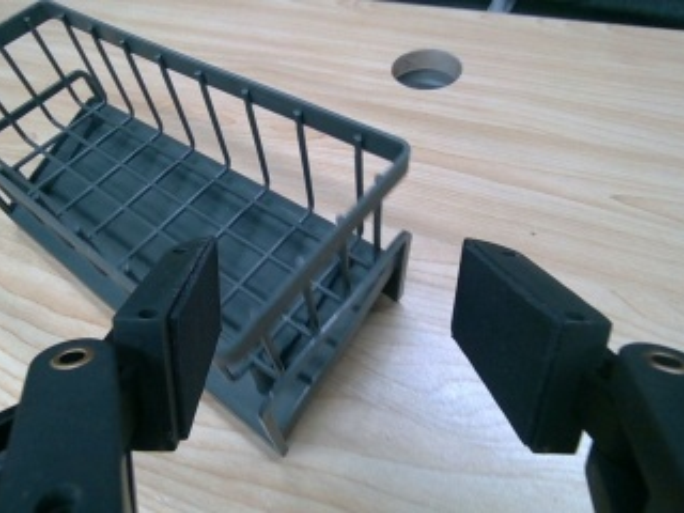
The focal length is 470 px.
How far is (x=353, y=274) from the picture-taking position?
201 millimetres

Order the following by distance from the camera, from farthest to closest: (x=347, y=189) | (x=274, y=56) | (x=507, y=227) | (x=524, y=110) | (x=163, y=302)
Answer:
(x=274, y=56) > (x=524, y=110) > (x=347, y=189) > (x=507, y=227) > (x=163, y=302)

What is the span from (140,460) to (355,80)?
0.280 meters

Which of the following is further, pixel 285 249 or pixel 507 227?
pixel 507 227

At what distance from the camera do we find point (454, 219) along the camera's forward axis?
262 millimetres

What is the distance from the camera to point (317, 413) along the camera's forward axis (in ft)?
0.675

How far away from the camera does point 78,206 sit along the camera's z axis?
25.2cm

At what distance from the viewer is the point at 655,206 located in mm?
260

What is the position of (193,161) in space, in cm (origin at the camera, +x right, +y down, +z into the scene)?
(-8.3, -5.3, 25.3)

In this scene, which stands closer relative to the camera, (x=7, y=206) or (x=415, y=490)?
(x=415, y=490)

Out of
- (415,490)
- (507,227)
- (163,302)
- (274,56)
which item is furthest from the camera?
(274,56)

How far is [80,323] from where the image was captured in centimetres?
23.8

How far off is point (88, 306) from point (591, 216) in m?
0.275

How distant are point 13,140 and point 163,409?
0.360 metres

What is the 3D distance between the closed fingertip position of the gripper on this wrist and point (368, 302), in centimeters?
8.6

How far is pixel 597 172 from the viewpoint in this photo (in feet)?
0.906

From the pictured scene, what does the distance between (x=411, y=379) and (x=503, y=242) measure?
9.1 cm

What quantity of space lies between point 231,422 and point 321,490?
4.9cm

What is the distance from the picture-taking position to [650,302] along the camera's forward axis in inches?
9.00

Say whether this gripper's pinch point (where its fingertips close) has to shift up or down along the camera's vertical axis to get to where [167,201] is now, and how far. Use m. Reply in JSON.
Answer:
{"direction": "up", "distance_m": 0.036}

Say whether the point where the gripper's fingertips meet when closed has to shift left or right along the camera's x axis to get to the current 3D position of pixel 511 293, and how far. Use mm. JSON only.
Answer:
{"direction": "right", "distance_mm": 32}

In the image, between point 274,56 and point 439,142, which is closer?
point 439,142

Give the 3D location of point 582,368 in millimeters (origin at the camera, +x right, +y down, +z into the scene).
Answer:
(38, 18, 77)

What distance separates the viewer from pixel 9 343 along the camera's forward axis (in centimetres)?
23.3

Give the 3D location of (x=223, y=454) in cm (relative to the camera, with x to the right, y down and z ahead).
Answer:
(-5.2, 8.6, 19.7)

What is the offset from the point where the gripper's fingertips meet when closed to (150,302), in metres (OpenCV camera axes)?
(-0.030, 0.001, -0.039)

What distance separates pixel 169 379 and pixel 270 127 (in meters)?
0.270
